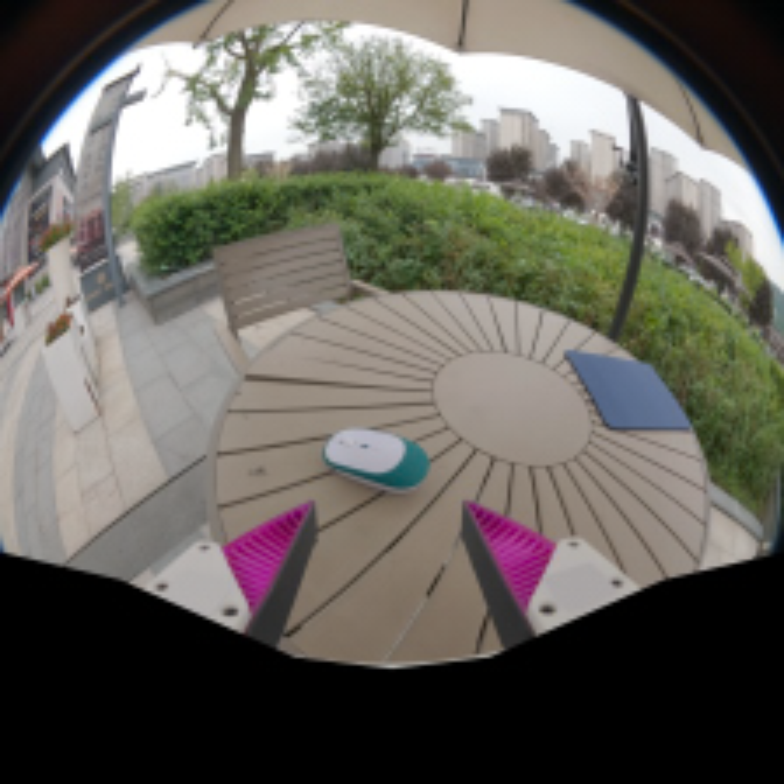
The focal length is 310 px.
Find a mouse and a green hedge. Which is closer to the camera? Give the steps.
Mouse: at (376, 460), depth: about 27.8 cm
Green hedge: at (397, 232), depth: about 218.2 cm
Depths: 27.8 < 218.2
Closer: mouse
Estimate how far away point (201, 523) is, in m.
0.948
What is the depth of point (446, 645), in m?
0.163
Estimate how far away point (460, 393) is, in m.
0.399
